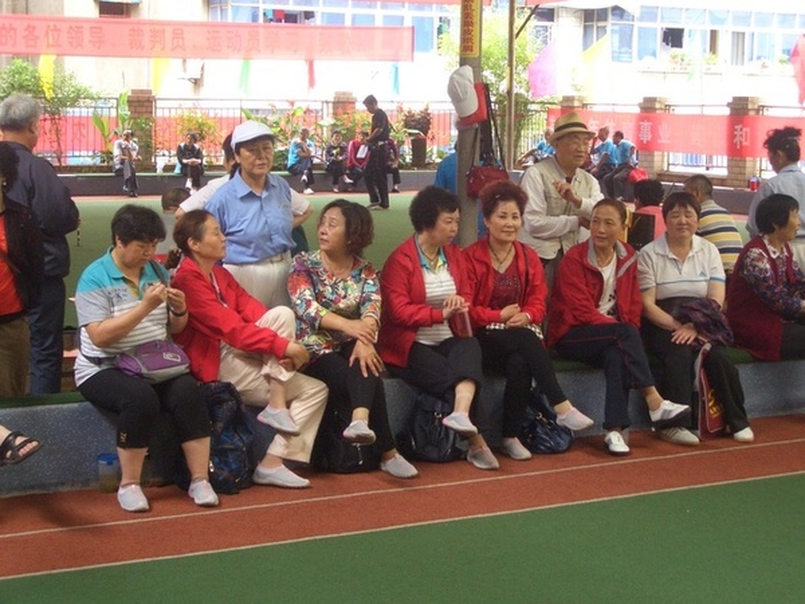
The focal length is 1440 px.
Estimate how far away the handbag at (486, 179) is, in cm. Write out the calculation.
Edges: (466, 194), (506, 170)
Actual size ≈ 23.3 cm
Apparent size = √((506 − 466)² + (194 − 170)²) = 47 px
Depth = focal length × actual size ÷ apparent size = 1440 × 23.3 ÷ 47 = 713.9 cm
